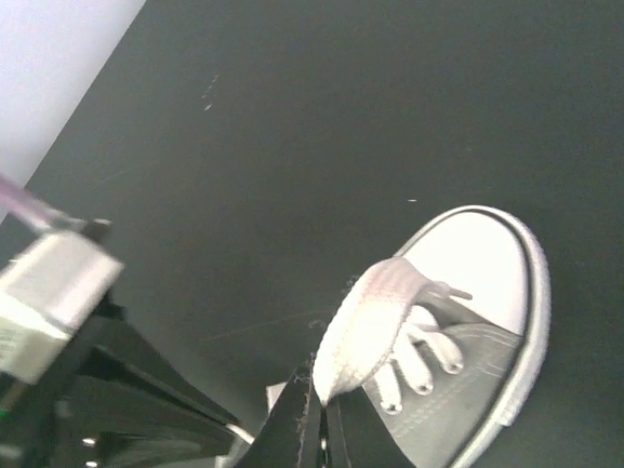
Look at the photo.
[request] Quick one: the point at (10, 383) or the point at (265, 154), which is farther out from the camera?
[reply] The point at (265, 154).
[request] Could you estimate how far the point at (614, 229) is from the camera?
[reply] 8.6 inches.
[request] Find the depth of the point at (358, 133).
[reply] 13.0 inches.
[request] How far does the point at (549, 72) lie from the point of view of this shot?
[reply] 10.8 inches.
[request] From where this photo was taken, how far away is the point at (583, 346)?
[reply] 8.1 inches.
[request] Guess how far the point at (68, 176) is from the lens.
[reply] 20.7 inches.
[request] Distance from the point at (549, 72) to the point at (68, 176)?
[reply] 20.7 inches.
